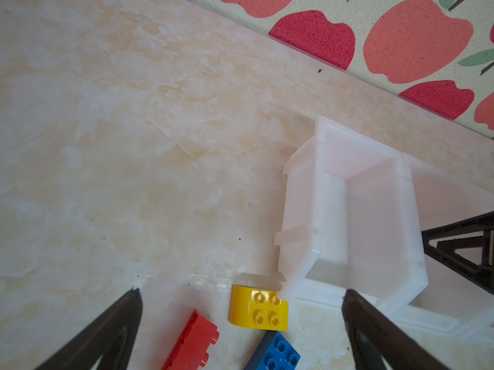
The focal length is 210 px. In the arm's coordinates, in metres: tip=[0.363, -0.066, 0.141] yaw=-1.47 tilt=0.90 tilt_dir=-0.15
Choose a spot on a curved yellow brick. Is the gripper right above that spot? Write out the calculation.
Curved yellow brick: at (257, 310)
Where the gripper would land: (201, 286)
Gap right in the picture: about 0.052 m
Gap up in the picture: about -0.020 m
Picture right, in the arm's axes = (cos(yaw), sin(yaw)) = (cos(-1.47), sin(-1.47)) = (0.101, -0.995)
Picture up, in the arm's axes = (-sin(yaw), cos(yaw)) = (0.995, 0.101)
Move = gap right * picture right + gap up * picture up = 0.052 * (0.101, -0.995) + (-0.020) * (0.995, 0.101) = (-0.015, -0.054) m
Target = tip + move = (0.363, -0.066) + (-0.015, -0.054) = (0.348, -0.120) m
Distance to move = sqrt((-0.015)^2 + (-0.054)^2) = 0.056 m
Lined up (within 0.02 m)? 0.056 >= 0.02, so no
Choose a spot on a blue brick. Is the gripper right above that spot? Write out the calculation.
Blue brick: at (275, 355)
Where the gripper would land: (201, 286)
Gap right in the picture: about 0.070 m
Gap up in the picture: about -0.055 m
Picture right, in the arm's axes = (cos(yaw), sin(yaw)) = (cos(-1.47), sin(-1.47)) = (0.101, -0.995)
Picture up, in the arm's axes = (-sin(yaw), cos(yaw)) = (0.995, 0.101)
Move = gap right * picture right + gap up * picture up = 0.070 * (0.101, -0.995) + (-0.055) * (0.995, 0.101) = (-0.048, -0.075) m
Target = tip + move = (0.363, -0.066) + (-0.048, -0.075) = (0.315, -0.141) m
Distance to move = sqrt((-0.048)^2 + (-0.075)^2) = 0.089 m
Lined up (within 0.02 m)? 0.089 >= 0.02, so no
